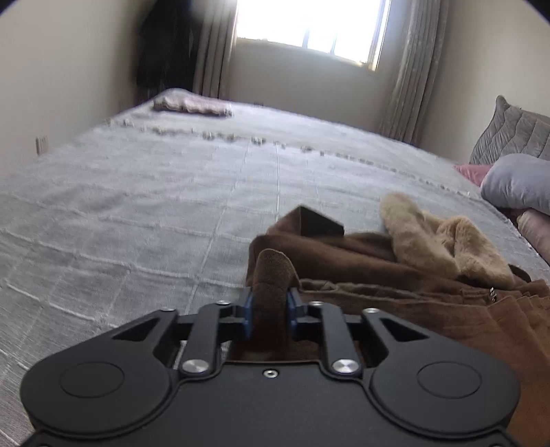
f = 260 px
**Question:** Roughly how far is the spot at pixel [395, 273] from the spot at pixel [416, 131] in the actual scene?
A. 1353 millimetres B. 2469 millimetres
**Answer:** B

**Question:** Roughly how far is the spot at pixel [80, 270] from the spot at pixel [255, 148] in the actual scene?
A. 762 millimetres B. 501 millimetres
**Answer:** B

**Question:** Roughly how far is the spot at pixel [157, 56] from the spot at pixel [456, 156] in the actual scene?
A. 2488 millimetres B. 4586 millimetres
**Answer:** A

